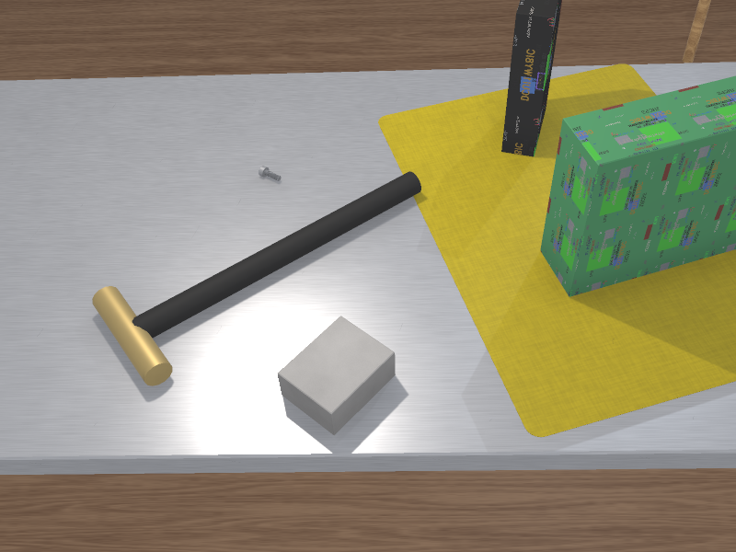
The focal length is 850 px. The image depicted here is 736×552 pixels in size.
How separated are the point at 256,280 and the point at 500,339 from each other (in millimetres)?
237

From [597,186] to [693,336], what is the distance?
180 millimetres

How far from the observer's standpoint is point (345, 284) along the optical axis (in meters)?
0.822

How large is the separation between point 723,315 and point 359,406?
1.134ft

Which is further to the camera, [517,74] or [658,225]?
[517,74]

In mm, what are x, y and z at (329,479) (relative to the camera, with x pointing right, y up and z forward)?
(-68, -362, 1517)

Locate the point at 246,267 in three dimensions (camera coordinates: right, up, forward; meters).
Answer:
(-0.115, 0.008, 0.808)

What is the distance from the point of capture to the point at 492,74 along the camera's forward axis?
1031 mm

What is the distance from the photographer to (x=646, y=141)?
69.2 cm

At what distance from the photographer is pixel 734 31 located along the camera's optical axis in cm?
235.5

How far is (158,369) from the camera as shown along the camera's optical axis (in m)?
0.741

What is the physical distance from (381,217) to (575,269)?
0.695 feet

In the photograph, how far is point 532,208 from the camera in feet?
2.885

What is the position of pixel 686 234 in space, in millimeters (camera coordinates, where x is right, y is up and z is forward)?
(293, 38, 785)

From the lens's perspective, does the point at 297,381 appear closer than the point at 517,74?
Yes

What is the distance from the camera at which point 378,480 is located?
1.512 m

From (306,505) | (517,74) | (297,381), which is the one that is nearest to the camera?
(297,381)

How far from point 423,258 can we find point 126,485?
92.6 cm

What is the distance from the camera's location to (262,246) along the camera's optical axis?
0.859 m

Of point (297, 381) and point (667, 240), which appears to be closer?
point (297, 381)

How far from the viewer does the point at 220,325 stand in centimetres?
79.6

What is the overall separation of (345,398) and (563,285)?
0.248m

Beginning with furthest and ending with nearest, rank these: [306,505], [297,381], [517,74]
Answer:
[306,505] → [517,74] → [297,381]
